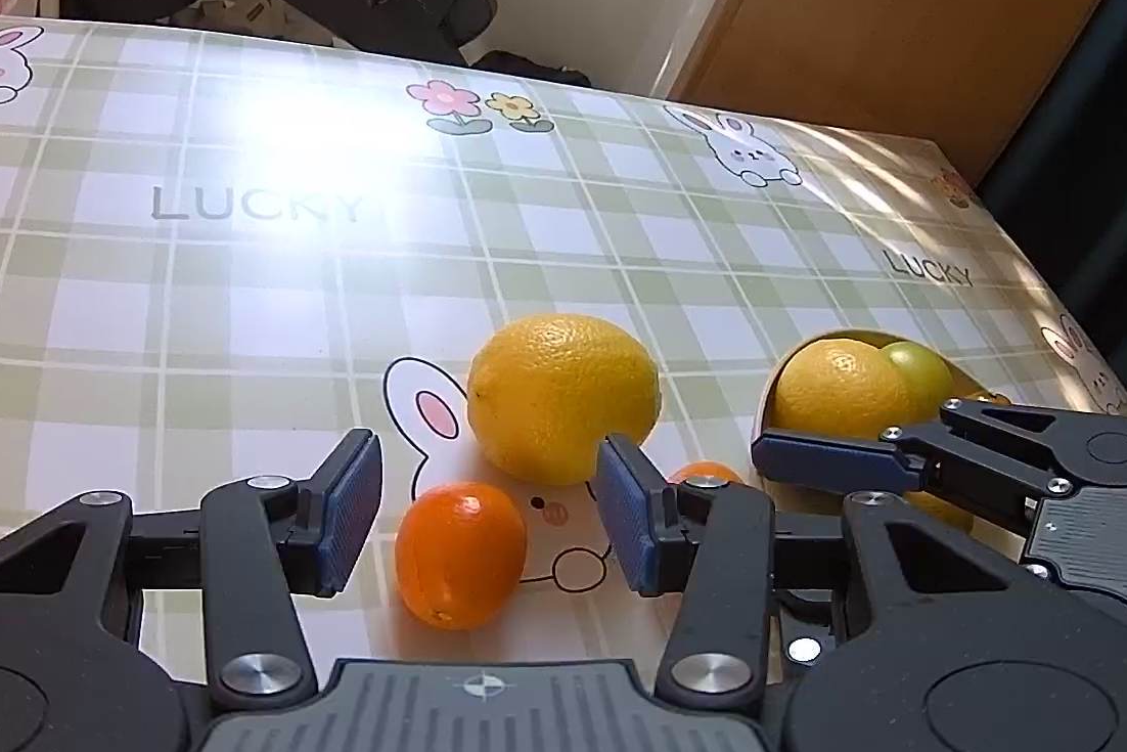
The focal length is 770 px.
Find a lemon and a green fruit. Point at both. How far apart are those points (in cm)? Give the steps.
Lemon: at (554, 382), depth ≈ 21.7 cm
Green fruit: at (923, 372), depth ≈ 27.8 cm
Offset in the image plane ≈ 16.2 cm
Depth offset = 27.8 - 21.7 = 6.1 cm
Total distance = √(offset in the image plane² + depth offset²) = √(16.2² + 6.1²) = 17.3 cm
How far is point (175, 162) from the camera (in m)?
0.30
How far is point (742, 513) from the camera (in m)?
0.09
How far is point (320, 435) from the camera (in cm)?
23.6
